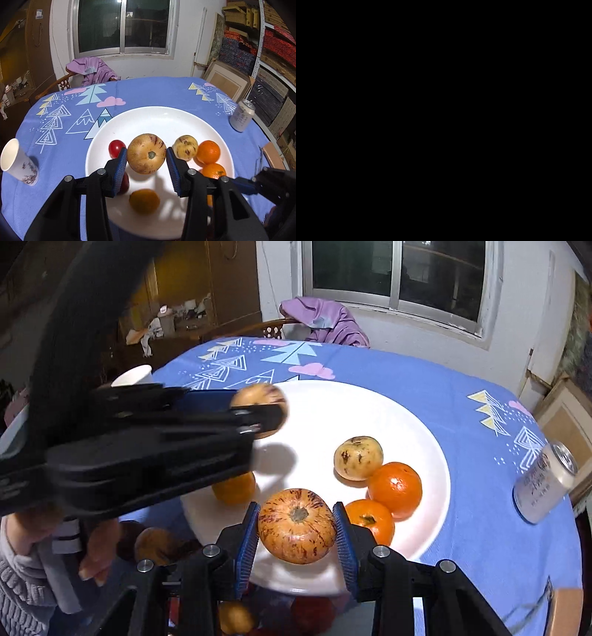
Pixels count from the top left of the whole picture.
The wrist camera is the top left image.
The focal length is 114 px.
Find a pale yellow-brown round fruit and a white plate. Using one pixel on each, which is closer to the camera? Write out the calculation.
Pale yellow-brown round fruit: at (147, 154), depth ≈ 10.8 cm
White plate: at (166, 115), depth ≈ 26.0 cm
Compare the depths: 10.8 < 26.0
Closer: pale yellow-brown round fruit
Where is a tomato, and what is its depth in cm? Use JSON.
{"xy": [117, 148], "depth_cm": 17.5}
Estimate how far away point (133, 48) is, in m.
1.09
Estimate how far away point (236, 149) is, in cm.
21.8
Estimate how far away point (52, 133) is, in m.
0.22
